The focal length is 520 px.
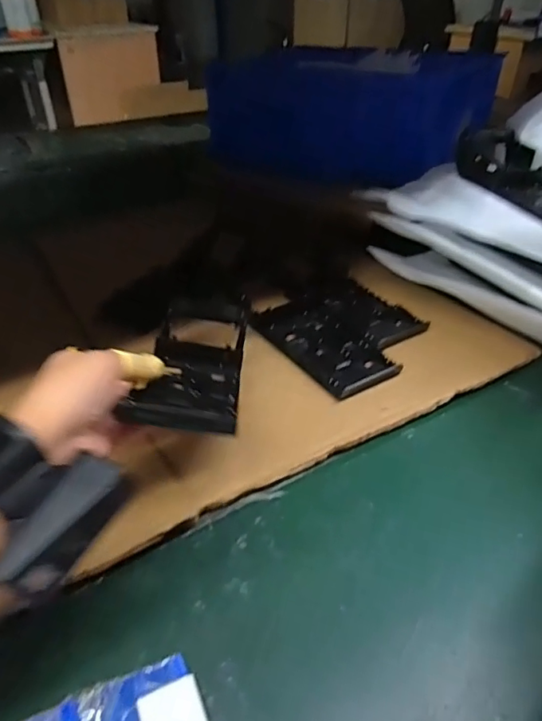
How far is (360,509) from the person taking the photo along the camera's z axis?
1.264ft

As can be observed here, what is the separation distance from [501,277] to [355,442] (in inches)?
9.57

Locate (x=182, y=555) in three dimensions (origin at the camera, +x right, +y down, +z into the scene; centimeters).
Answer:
(-6.0, 13.3, 35.6)

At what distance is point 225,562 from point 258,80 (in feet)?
2.61

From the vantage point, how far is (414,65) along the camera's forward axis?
0.88 metres

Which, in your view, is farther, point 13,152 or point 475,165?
point 13,152

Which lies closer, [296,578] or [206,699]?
[206,699]

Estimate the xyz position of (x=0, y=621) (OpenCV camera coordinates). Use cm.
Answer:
(-15.9, 15.4, 30.7)

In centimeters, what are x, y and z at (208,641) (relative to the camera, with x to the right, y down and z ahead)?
(-3.8, 16.9, 31.5)

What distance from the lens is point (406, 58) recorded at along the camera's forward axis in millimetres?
888

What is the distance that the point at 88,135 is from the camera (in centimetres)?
129.9

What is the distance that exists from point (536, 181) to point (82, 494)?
58.9 cm

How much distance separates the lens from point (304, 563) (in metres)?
0.35

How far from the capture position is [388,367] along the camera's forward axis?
0.49 m

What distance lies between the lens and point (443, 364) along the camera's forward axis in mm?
503

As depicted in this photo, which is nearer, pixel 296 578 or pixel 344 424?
pixel 296 578

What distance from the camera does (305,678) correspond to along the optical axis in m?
0.30

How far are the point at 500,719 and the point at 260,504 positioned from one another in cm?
19.1

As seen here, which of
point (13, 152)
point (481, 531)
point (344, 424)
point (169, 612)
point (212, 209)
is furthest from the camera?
point (13, 152)

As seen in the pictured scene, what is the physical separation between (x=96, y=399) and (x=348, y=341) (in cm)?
29.1

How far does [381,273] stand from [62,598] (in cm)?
48.1

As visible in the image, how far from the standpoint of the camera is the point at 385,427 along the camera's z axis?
0.44m

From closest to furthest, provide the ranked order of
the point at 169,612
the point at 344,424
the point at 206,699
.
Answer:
1. the point at 206,699
2. the point at 169,612
3. the point at 344,424
